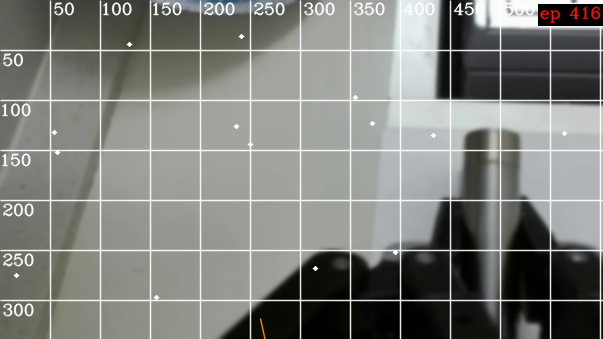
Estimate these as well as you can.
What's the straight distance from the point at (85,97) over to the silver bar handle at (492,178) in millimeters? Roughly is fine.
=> around 645 mm
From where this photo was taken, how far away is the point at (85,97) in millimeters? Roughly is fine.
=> around 703 mm
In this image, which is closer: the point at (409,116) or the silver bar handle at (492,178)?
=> the silver bar handle at (492,178)
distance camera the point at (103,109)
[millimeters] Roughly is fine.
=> around 692 mm
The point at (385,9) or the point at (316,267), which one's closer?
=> the point at (316,267)
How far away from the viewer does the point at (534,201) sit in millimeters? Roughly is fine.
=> around 186 mm
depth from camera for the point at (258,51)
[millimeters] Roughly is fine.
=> around 689 mm
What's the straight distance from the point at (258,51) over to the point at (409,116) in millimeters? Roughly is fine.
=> around 505 mm
